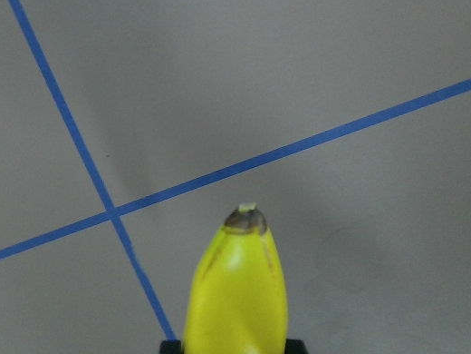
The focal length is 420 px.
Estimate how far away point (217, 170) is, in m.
0.406
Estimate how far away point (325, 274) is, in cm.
41.9
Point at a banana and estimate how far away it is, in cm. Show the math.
Pixel: (237, 303)
Endpoints: (193, 278), (283, 278)
Apparent size = 283 - 193 = 90 px
Actual size ≈ 3.3 cm
Depth = focal length * actual size / apparent size = 420 * 3.3 / 90 = 15.4 cm
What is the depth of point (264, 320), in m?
0.142
